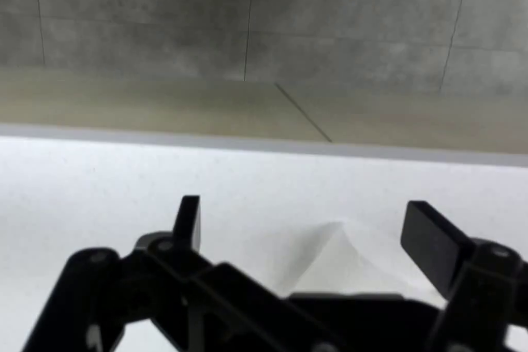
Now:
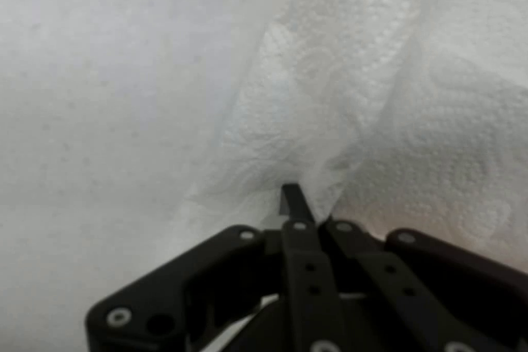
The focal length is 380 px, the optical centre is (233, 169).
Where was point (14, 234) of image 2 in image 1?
out of view
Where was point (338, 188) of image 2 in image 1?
out of view
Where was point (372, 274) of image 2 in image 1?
on the gripper
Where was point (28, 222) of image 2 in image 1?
out of view
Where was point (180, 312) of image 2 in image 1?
on the gripper
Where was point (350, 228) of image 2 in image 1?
on the gripper
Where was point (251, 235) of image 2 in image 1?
on the gripper
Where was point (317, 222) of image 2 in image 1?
on the gripper
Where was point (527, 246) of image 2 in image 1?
out of view
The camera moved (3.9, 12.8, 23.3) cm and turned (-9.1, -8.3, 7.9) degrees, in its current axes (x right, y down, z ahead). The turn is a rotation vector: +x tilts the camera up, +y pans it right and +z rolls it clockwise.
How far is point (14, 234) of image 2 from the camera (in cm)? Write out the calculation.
Match in image 1: out of view, so can't triangulate
Depth ~ 21.4 cm
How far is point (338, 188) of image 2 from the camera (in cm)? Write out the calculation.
Match in image 1: out of view, so can't triangulate
Depth ~ 16.4 cm
